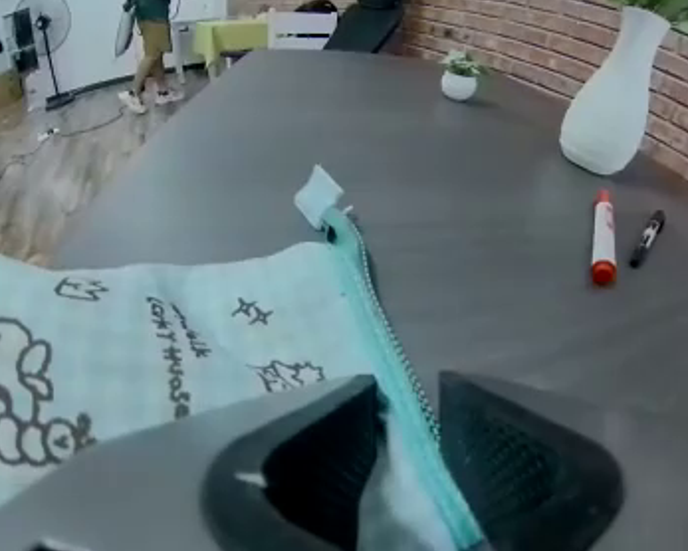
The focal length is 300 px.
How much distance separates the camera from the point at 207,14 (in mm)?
2984

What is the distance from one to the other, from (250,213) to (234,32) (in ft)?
7.754

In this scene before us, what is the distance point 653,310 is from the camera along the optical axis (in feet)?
0.461

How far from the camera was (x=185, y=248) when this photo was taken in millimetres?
174

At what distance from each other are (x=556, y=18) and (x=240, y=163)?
1016 mm

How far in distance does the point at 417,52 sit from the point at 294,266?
1370mm

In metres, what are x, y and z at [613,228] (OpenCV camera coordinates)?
(0.219, -0.032, 0.181)

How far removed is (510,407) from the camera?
7.8cm

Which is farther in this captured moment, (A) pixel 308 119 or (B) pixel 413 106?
(B) pixel 413 106

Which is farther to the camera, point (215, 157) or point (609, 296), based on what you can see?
point (215, 157)

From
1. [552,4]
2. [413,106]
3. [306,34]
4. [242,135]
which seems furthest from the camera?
[306,34]

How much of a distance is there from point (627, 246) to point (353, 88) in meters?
0.447

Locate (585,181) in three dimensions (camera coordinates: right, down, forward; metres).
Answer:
(0.274, -0.102, 0.259)

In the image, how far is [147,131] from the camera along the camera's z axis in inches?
80.78

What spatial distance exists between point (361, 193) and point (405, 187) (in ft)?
0.123

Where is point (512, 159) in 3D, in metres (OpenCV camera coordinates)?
(0.186, -0.128, 0.281)

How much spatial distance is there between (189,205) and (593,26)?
1.048 m

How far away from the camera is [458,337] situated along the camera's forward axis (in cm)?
13.9

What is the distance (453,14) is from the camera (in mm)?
826

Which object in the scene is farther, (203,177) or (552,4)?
(552,4)

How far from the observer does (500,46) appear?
74.3 centimetres

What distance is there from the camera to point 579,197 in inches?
9.21

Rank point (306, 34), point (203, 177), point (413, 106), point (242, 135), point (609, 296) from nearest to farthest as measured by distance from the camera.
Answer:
point (609, 296) < point (203, 177) < point (242, 135) < point (413, 106) < point (306, 34)
